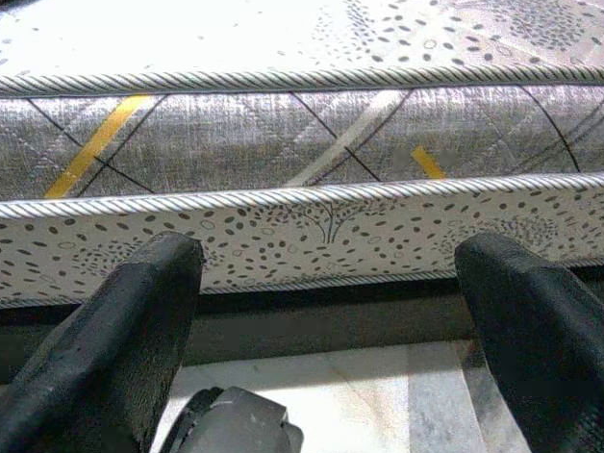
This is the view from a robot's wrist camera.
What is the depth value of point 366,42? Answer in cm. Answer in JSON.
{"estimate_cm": 26.3}
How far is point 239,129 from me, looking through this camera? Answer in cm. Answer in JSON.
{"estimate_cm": 23.1}
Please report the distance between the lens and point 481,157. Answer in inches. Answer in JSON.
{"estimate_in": 10.3}
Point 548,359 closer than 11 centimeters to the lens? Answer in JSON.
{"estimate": true}
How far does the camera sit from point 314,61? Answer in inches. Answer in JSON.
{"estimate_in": 9.8}
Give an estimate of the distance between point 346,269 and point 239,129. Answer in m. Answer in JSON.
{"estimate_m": 0.178}
